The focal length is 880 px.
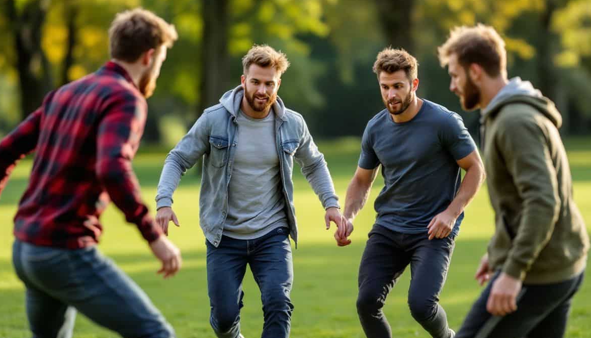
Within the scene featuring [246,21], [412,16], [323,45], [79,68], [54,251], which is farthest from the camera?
[323,45]

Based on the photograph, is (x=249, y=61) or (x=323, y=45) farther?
(x=323, y=45)

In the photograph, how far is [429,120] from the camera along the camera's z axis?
21.0ft

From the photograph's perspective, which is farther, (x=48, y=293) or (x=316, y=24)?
(x=316, y=24)

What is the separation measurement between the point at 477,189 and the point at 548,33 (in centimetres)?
3460

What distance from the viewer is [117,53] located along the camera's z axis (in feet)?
14.4

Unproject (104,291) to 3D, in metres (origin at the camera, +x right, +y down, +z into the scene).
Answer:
(-0.91, 0.59, 4.23)

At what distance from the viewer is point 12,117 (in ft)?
200

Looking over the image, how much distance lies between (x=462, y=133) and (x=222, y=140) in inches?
67.7

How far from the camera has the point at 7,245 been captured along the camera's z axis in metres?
14.9

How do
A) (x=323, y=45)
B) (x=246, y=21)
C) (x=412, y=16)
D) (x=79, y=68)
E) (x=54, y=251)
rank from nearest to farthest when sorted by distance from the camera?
1. (x=54, y=251)
2. (x=412, y=16)
3. (x=246, y=21)
4. (x=79, y=68)
5. (x=323, y=45)

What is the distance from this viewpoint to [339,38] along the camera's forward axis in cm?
4207

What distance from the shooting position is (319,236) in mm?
16700

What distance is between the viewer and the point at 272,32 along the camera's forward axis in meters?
40.4

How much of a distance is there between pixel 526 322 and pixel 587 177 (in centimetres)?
2671

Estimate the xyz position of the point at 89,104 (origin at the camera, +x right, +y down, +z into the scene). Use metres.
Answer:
(-0.97, -0.30, 4.18)

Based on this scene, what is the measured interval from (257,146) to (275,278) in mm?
966

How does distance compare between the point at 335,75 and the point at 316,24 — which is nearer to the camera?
the point at 316,24

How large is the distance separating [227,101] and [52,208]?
2.44 metres

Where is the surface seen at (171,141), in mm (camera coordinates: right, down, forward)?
(-9795, -2143, 69987)

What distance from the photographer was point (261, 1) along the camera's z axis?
3532cm

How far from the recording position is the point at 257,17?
39532mm

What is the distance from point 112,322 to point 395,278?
269 cm
